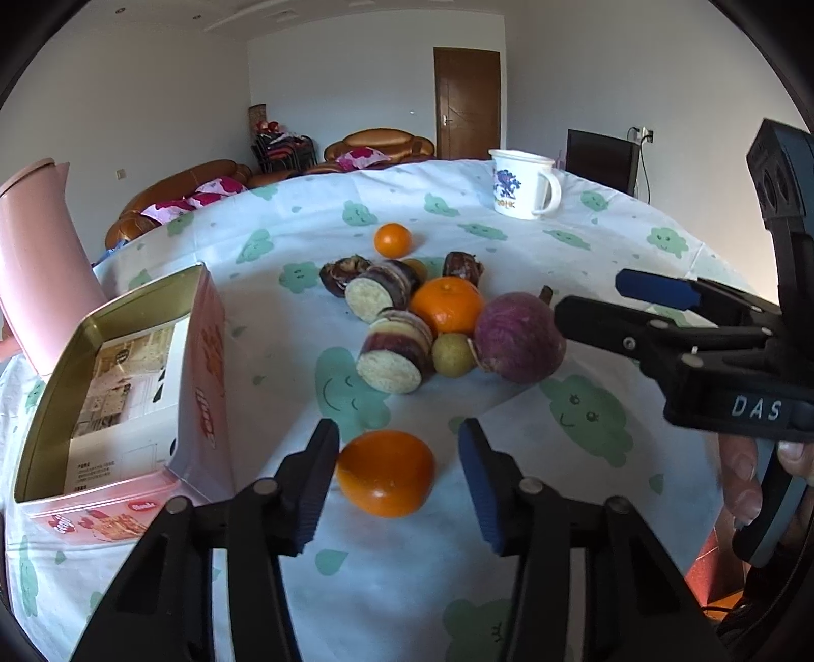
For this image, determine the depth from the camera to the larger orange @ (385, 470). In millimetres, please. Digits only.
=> 96
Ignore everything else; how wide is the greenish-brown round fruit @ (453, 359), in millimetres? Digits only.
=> 21
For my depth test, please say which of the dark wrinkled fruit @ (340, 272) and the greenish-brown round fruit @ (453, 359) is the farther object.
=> dark wrinkled fruit
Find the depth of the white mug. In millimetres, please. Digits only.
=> 357
